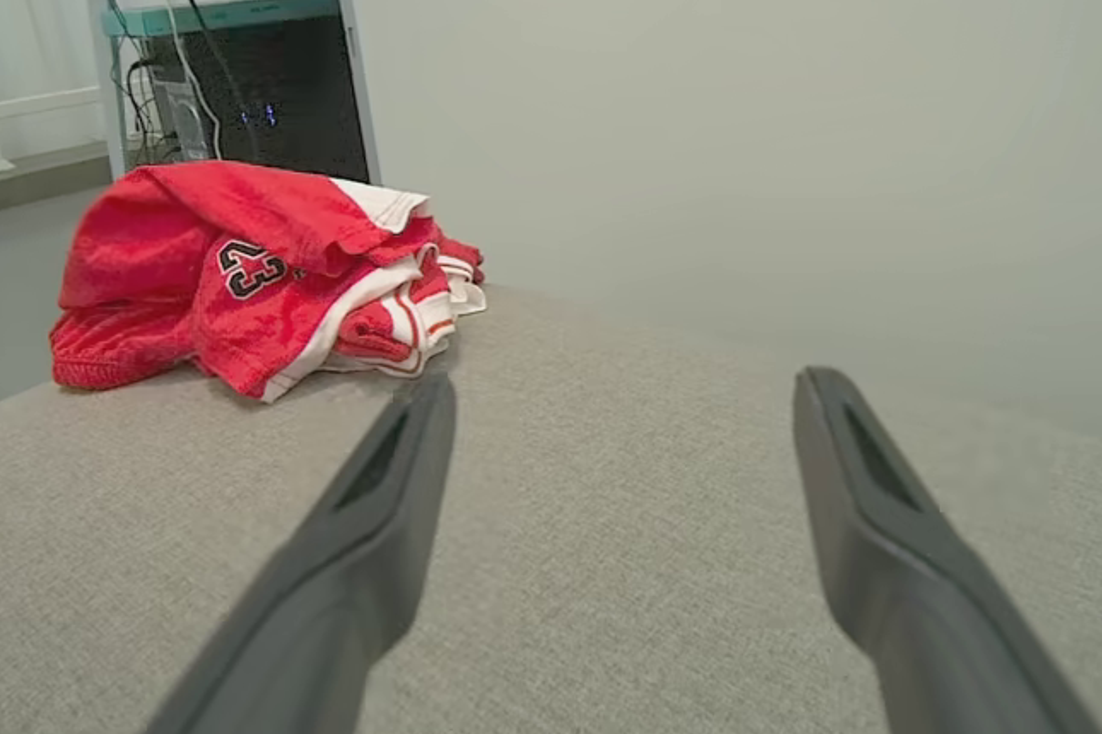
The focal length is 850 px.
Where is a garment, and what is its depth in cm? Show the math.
Position in the image: (258, 272)
Edges: (64, 268), (484, 297)
Span in the image = √((484 − 64)² + (297 − 268)²) = 421 px
Actual span ≈ 23.9 cm
Distance = focal length × actual span ÷ span in the image = 850 × 23.9 ÷ 421 = 48.3 cm
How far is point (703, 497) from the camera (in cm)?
34.1
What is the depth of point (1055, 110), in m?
0.592
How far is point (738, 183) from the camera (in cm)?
76.8
